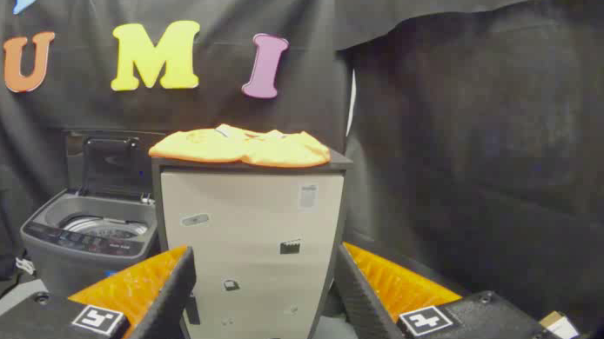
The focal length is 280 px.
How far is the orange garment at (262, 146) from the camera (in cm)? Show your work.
True size: about 33.5 cm
Opposite edges: (163, 139), (329, 151)
Apparent size = sqrt((329 - 163)^2 + (151 - 139)^2) = 166 px
Depth = focal length * true size / apparent size = 280 * 33.5 / 166 = 56.5 cm
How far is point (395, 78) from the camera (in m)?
0.79
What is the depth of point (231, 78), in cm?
107.7
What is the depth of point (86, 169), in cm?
72.8
